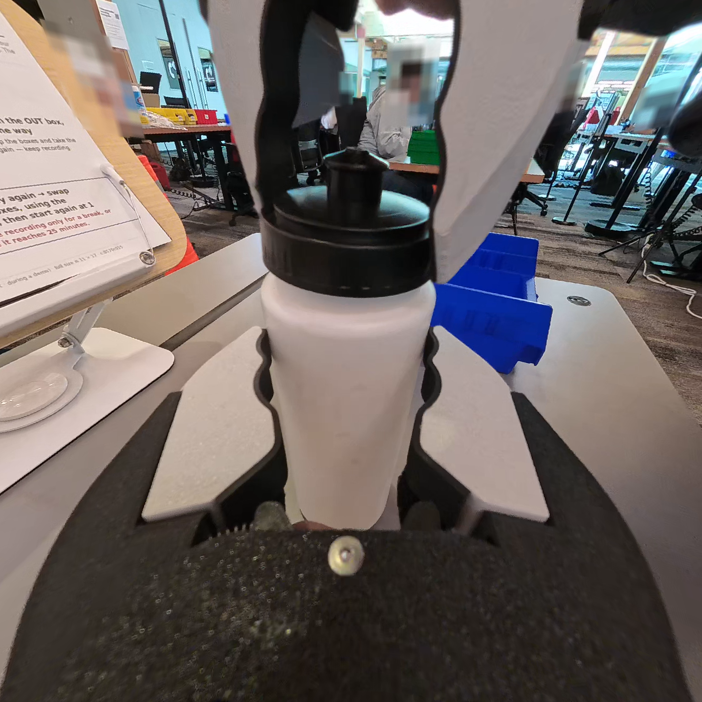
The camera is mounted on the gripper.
Of the blue bin @ (494, 315) and point (234, 196), which is a longer way from the camera?
[A] the blue bin @ (494, 315) [B] point (234, 196)
B
Let me know the depth of the black screw lid @ (347, 246).
[A] 21.4 centimetres [B] 13.3 centimetres [C] 8.3 centimetres [D] 34.4 centimetres
C
Estimate the camera's range to the wooden board @ (167, 208).
[A] 30.9 centimetres [B] 66.0 centimetres
A
